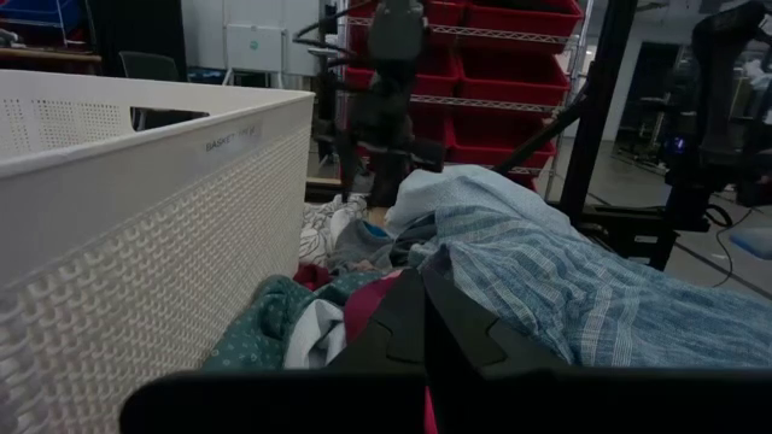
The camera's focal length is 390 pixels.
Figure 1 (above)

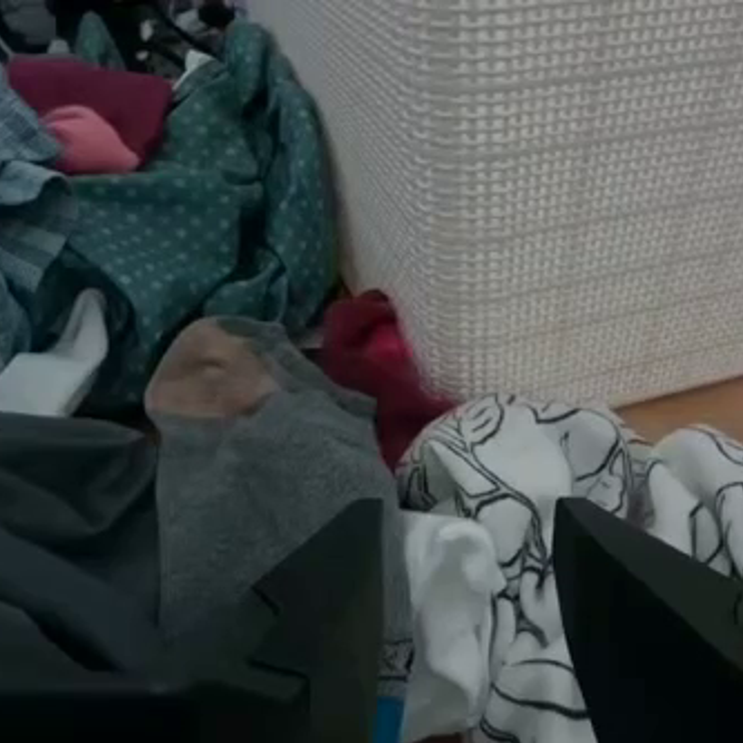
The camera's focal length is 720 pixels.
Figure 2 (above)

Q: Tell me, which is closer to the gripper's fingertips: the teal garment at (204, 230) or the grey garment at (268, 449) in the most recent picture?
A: The grey garment
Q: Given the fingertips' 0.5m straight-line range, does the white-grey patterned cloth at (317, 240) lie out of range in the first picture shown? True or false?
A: False
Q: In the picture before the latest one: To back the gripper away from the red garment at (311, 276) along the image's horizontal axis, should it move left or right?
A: Right
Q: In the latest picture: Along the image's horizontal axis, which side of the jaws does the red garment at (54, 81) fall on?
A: Left
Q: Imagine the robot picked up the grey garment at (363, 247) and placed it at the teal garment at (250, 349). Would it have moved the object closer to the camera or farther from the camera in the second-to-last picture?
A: Closer
